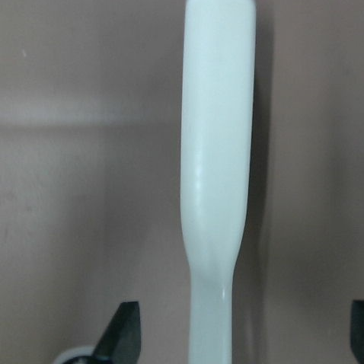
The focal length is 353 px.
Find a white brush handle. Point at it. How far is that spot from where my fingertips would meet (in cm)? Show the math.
Where the fingertips would meet: at (248, 309), depth: about 16.0 cm
White brush handle: at (215, 151), depth: about 18.1 cm
Forward = object depth - fingertip depth = 18.1 - 16.0 = 2.1 cm
Right of the fingertips: about -1.6 cm
Down from the fingertips: about -7.3 cm
Straight-line distance = sqrt(forward^2 + right^2 + down^2) = sqrt(2.1^2 + (-1.6)^2 + (-7.3)^2) = 7.8 cm
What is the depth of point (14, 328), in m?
0.240
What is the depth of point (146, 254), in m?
0.240
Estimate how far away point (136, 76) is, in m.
0.228
